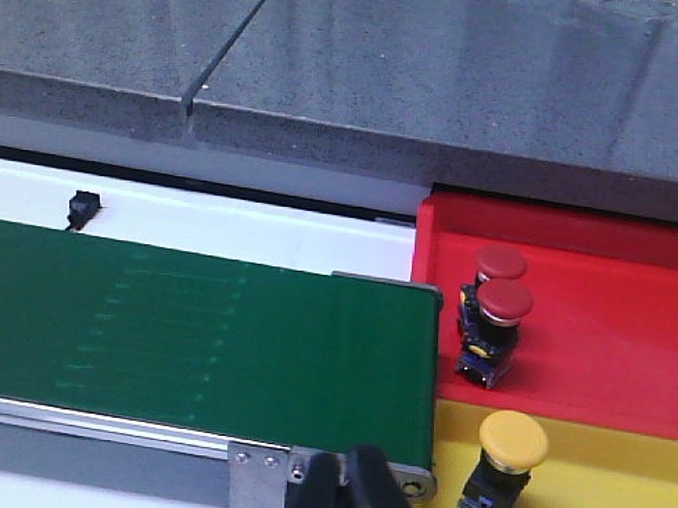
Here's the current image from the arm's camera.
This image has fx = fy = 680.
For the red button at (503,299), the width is 3.6 centimetres.
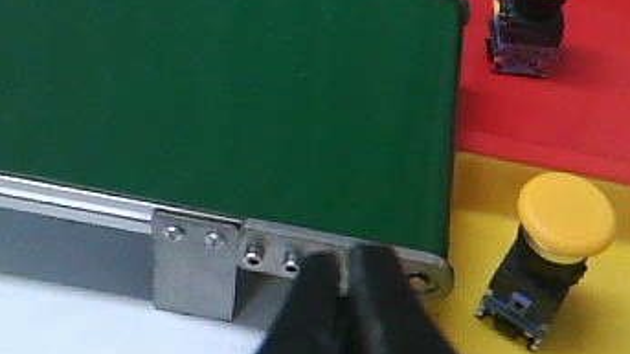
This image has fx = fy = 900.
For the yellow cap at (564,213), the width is 3.6 centimetres.
